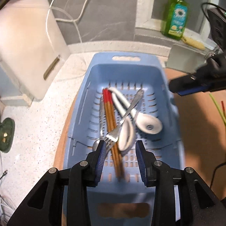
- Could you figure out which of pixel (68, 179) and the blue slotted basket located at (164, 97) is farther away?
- The blue slotted basket located at (164, 97)
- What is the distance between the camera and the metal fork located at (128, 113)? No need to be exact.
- ~23 cm
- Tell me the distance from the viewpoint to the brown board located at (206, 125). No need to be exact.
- ~20 cm
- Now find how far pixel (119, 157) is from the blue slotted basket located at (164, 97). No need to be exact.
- ~15 cm
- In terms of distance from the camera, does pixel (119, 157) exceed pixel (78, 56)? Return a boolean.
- False
